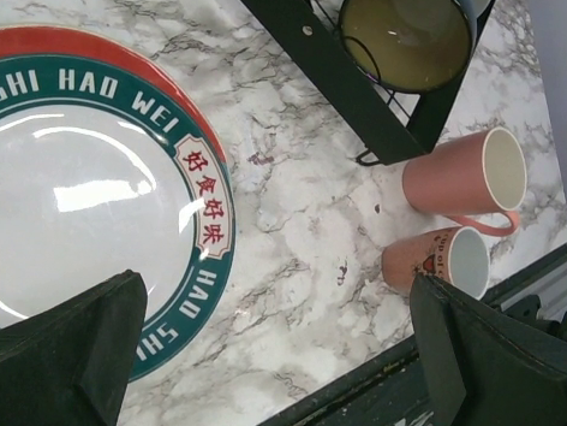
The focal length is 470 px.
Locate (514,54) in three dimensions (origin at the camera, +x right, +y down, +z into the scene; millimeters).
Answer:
(350, -239, 703)

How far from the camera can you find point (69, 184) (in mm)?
295

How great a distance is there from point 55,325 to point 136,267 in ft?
0.72

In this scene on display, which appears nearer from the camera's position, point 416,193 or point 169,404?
point 169,404

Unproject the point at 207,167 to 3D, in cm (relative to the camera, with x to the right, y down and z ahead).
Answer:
(-5.4, -3.2, 33.7)

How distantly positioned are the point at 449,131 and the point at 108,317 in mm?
534

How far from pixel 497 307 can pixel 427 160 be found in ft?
0.82

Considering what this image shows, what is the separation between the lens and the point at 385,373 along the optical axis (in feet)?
1.55

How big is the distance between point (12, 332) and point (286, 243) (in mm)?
320

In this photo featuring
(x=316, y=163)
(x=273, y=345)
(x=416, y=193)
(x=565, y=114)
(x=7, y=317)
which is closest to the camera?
(x=7, y=317)

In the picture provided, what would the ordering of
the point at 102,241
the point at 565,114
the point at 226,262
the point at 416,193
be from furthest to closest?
the point at 565,114, the point at 416,193, the point at 226,262, the point at 102,241

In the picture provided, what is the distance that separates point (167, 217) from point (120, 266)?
0.05m

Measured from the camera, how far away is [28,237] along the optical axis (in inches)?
10.92

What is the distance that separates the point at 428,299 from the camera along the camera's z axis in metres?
0.14

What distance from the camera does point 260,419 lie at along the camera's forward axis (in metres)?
0.38

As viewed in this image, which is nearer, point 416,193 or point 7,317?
point 7,317

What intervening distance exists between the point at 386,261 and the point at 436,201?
0.272 ft

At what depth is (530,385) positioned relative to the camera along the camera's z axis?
7.6 centimetres

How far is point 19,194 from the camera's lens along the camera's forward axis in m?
0.28

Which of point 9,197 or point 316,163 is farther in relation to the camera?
point 316,163

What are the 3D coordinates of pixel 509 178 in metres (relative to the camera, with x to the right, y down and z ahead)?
(0.228, -0.035, 0.467)

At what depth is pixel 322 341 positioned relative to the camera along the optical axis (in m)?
0.42

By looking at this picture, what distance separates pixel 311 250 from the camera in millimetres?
426
